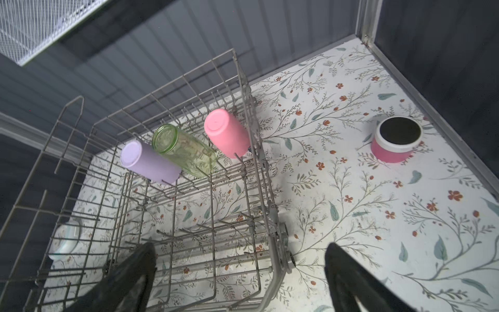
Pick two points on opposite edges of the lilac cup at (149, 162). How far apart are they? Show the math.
Real size ≈ 14.2 cm
Endpoints: (123, 149), (178, 176)
Size in pixels = √((178 - 123)² + (176 - 149)²) = 61 px
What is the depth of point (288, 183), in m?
0.390
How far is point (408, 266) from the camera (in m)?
0.261
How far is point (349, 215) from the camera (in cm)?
31.9
